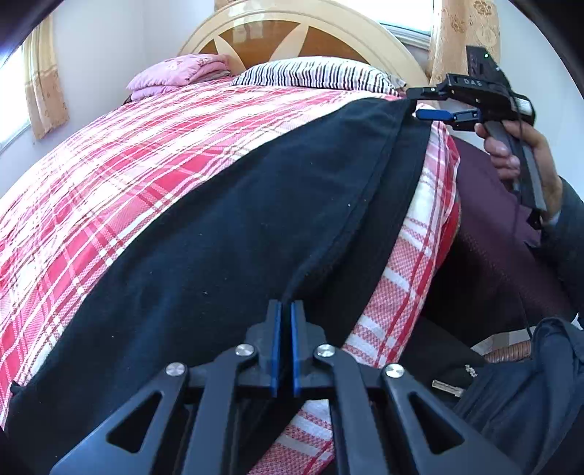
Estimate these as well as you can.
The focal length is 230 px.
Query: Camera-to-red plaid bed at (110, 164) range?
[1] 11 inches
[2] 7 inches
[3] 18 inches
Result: 1
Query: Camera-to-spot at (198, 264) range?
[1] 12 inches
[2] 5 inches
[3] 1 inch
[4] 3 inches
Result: 2
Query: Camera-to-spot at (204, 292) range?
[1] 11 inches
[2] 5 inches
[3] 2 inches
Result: 2
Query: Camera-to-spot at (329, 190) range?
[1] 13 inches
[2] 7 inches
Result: 2
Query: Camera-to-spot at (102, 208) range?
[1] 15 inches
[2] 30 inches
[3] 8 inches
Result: 3
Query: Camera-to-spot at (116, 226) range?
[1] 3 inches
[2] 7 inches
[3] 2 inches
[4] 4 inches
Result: 2
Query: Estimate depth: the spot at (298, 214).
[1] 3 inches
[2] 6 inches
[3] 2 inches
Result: 2
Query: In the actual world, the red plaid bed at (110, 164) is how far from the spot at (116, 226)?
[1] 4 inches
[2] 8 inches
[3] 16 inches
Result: 2
